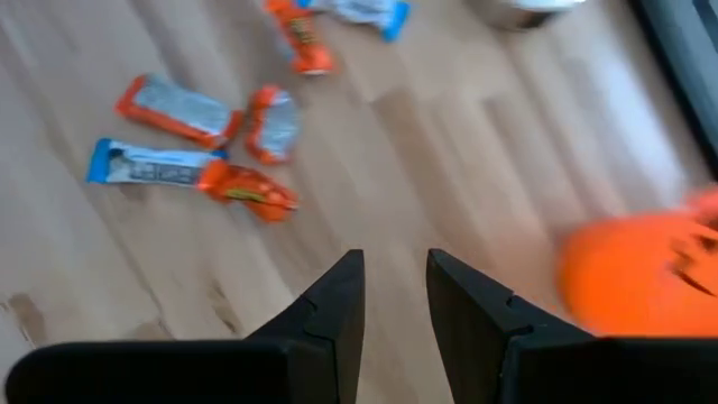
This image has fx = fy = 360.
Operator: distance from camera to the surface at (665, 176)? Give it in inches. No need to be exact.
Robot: 14 in
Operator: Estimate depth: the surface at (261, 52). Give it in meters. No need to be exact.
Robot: 0.30 m
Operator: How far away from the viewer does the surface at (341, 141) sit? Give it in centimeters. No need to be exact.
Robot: 31 cm
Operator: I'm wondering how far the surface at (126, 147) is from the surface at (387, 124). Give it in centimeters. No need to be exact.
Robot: 20 cm
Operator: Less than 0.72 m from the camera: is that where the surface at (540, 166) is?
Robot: Yes
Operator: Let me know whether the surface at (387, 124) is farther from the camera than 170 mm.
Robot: Yes
